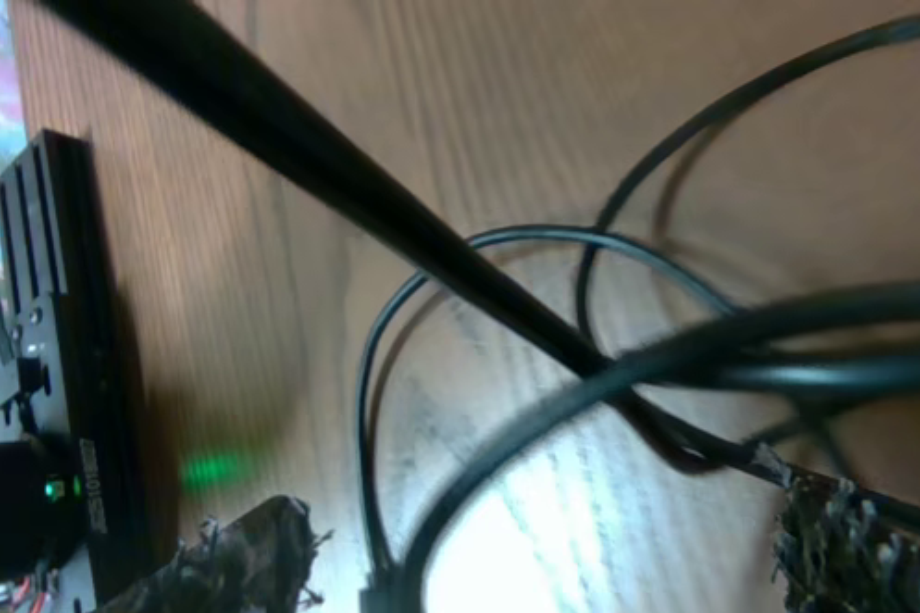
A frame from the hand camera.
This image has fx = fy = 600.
the black rail at pixel x=58, y=334 separation from fingertips ... 12.0 inches.
